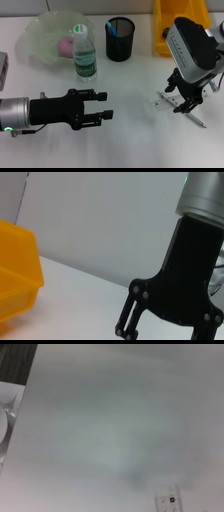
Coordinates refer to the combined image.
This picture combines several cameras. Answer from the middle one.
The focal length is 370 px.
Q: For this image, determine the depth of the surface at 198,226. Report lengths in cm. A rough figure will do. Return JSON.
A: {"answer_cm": 35}
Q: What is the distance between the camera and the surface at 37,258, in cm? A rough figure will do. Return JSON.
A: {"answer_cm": 51}
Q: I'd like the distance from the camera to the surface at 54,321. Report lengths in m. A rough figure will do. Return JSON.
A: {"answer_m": 0.56}
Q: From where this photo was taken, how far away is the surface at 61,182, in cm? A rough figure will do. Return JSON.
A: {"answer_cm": 84}
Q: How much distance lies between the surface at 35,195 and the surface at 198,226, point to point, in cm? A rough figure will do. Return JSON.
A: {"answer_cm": 58}
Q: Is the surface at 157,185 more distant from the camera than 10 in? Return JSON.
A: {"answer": true}
